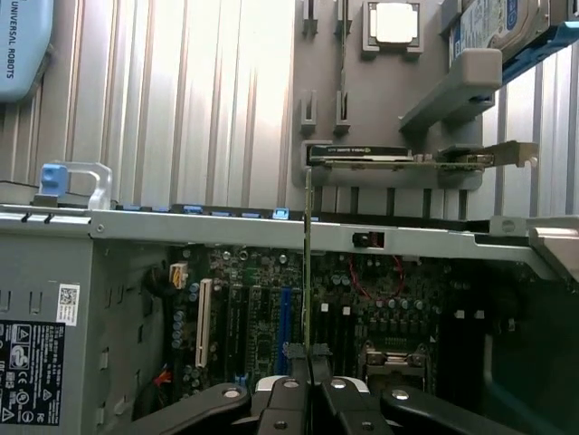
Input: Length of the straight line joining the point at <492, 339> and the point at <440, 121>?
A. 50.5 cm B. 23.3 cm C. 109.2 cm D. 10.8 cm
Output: B
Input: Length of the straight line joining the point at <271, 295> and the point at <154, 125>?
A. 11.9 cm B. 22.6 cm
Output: B
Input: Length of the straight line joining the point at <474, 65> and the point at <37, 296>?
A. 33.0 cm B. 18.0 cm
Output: A
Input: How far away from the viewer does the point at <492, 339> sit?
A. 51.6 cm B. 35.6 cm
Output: B
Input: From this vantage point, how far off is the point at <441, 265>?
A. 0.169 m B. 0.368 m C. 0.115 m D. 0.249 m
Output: B
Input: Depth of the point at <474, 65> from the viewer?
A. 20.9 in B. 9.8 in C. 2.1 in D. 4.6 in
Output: B
